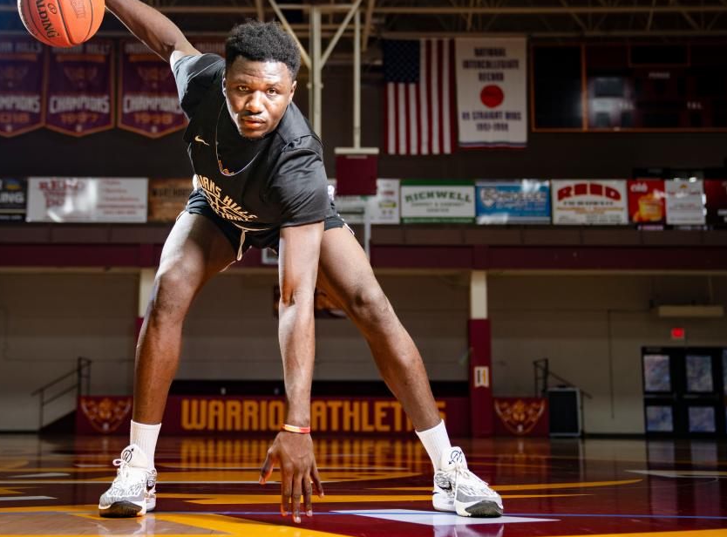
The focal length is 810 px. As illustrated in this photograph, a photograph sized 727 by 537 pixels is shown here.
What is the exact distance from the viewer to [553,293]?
18829 millimetres

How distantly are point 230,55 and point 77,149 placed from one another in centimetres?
1769

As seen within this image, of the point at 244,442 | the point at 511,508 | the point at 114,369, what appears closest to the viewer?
the point at 511,508

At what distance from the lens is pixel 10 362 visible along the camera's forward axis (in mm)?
18104

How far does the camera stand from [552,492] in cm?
381

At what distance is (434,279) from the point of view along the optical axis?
18.9m

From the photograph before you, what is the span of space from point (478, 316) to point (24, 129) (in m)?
9.99

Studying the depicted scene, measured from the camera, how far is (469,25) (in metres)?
17.5

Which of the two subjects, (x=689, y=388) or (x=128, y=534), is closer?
(x=128, y=534)

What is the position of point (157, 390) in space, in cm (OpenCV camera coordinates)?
(-74, 44, 292)

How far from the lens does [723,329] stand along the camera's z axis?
18.8 m

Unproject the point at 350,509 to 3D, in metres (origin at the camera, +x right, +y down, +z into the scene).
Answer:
(-0.05, 0.86, 2.90)

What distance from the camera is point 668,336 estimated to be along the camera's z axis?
61.6 ft

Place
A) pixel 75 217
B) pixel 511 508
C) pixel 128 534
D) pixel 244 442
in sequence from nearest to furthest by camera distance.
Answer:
pixel 128 534
pixel 511 508
pixel 244 442
pixel 75 217

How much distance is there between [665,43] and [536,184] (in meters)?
5.05

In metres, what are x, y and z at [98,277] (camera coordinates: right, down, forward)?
(-6.04, 0.21, 18.42)

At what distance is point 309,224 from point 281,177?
0.18 metres

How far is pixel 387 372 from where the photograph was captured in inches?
120

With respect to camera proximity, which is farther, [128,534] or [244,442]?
[244,442]

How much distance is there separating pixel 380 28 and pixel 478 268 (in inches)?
214

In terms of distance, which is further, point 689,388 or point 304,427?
point 689,388

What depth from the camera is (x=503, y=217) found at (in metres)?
15.8

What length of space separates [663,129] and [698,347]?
5417 mm
